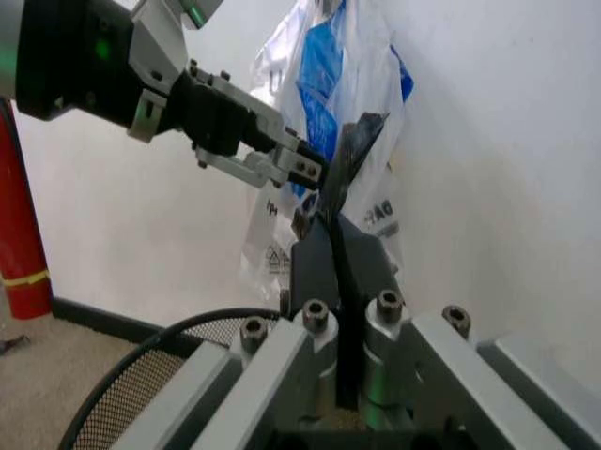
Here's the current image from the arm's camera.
In terms of distance to the camera, between pixel (116, 290) and pixel (227, 21) the larger belongs to pixel (116, 290).
Between pixel (255, 79) and pixel (34, 345), the one closer to the camera is pixel (255, 79).
Measured from the camera, pixel (119, 325) is 74.5 cm away.
Measured from the camera, pixel (93, 161) is 66.6 cm away.
In camera coordinates, pixel (69, 224) has a depth of 73.5 cm.
The distance separating pixel (119, 325) and pixel (34, 345) is roughly 20.8 cm.
